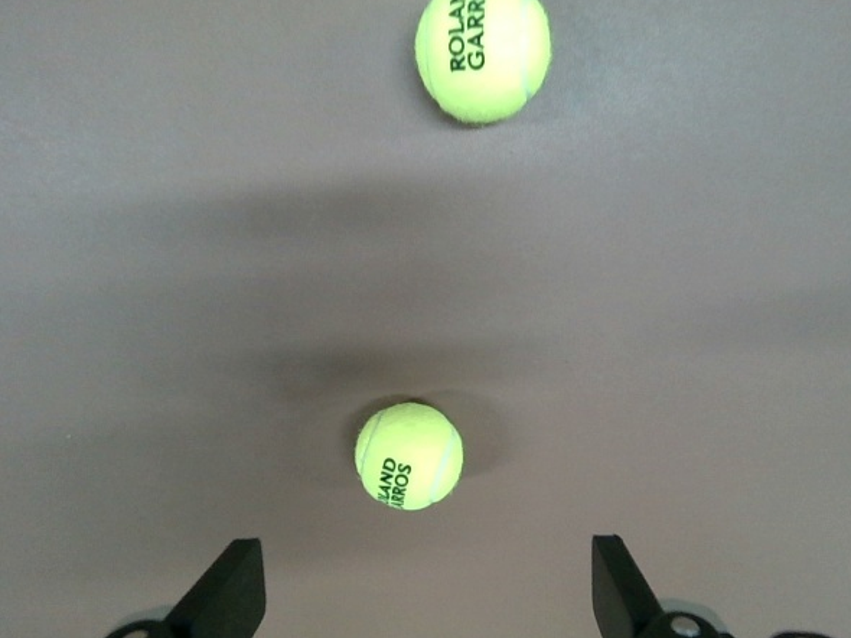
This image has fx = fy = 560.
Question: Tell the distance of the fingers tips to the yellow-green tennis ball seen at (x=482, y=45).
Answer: 21.7 cm

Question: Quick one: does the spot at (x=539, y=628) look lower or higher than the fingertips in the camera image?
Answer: lower

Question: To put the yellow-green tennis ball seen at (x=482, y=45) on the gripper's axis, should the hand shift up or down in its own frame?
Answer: up

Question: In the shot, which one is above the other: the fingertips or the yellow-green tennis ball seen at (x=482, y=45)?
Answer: the yellow-green tennis ball seen at (x=482, y=45)

